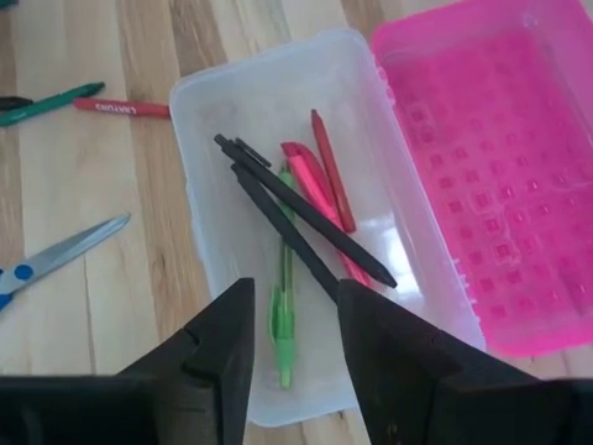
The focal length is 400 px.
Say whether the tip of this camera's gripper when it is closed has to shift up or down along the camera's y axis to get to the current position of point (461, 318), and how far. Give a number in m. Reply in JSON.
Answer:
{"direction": "down", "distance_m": 0.032}

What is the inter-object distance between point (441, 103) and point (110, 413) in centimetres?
29.3

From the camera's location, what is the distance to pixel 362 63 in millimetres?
260

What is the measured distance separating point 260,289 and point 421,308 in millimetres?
99

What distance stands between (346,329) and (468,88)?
0.808 feet

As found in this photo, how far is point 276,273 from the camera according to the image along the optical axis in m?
0.256

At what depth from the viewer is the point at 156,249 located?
10.39 inches

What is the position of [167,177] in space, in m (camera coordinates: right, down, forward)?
(-0.091, -0.032, 0.277)

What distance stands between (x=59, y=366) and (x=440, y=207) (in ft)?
0.873

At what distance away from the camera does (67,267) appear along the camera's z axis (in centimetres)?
26.1

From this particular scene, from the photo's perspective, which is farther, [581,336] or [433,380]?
[581,336]

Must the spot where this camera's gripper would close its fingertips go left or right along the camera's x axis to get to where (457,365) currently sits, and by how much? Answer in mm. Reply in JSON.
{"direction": "right", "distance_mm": 24}

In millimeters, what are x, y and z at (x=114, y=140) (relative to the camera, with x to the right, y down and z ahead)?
(-134, -61, 284)

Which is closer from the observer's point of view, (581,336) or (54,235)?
(581,336)

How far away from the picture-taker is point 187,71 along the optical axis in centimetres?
29.8

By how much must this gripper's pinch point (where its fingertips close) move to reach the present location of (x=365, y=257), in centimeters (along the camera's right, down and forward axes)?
(3.9, 0.1, 13.0)

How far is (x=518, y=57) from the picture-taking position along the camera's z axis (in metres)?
0.292

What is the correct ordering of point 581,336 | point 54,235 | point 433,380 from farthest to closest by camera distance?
point 54,235
point 581,336
point 433,380

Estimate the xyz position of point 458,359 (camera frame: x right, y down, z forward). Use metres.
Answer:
(0.026, 0.022, 0.066)

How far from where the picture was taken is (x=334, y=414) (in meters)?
0.238

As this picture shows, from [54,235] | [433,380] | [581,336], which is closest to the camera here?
[433,380]

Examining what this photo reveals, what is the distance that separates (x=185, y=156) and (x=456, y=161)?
176 mm

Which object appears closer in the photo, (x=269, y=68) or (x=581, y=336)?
(x=581, y=336)

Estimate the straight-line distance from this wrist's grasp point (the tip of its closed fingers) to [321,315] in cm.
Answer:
14.5

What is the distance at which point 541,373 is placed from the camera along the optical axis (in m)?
0.245

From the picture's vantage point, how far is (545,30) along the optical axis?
288mm

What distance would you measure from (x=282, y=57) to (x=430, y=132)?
0.364ft
